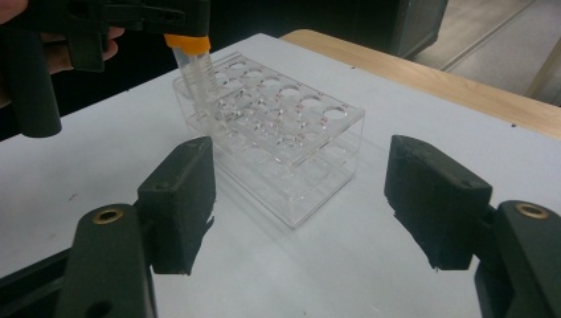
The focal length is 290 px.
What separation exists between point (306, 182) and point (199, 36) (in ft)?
0.449

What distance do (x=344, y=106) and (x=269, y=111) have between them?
5.8 centimetres

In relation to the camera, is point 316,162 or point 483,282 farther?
point 316,162

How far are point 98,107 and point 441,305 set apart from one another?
42.0cm

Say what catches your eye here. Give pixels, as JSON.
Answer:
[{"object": "clear plastic rack", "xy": [278, 142]}]

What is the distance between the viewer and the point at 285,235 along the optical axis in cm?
22.5

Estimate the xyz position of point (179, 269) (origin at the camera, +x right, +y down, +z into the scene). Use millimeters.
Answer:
(-27, 29, 76)

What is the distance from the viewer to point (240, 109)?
9.06 inches

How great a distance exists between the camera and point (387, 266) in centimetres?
20.1

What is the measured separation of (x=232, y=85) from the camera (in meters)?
0.257

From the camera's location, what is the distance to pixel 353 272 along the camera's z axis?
0.200m

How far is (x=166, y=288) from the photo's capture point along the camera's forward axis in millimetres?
200

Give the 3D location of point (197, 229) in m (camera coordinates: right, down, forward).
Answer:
(-0.024, 0.021, 0.085)

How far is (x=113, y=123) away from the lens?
345 mm

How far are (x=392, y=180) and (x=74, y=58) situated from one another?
193mm

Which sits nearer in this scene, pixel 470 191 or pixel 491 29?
pixel 470 191

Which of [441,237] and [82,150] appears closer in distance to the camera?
[441,237]

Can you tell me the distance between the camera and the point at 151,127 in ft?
1.099
